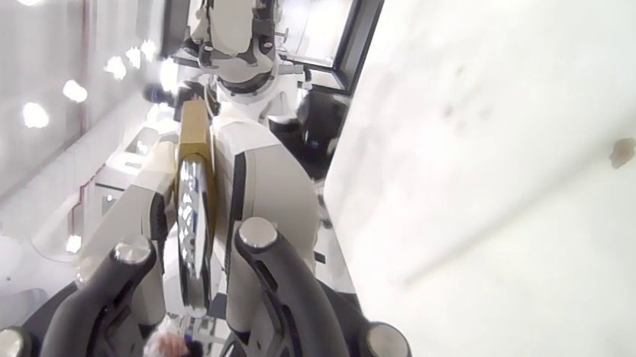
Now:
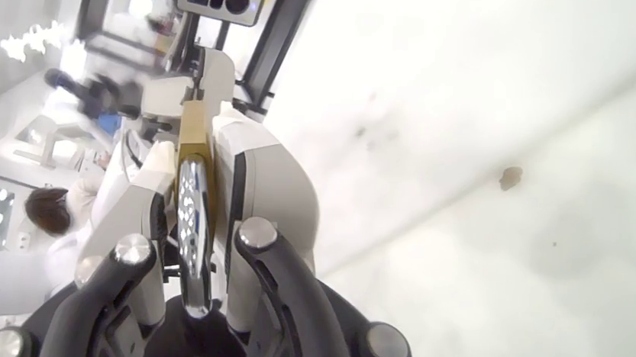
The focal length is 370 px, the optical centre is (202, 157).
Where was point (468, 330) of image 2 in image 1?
[579, 332]
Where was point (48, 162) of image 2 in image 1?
hidden
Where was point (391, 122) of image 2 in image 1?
[482, 96]
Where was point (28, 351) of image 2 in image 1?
on the gripper
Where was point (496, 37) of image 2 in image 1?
out of view
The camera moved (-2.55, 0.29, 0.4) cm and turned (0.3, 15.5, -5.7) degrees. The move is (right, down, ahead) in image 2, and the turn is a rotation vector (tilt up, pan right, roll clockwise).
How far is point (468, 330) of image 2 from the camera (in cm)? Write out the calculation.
In image 1: (579, 332)
Lens distortion: too large to triangulate
Estimated depth ~ 19.0 cm
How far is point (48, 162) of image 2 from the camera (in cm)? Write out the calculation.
In image 1: hidden, so can't triangulate
Estimated depth ~ 515.7 cm
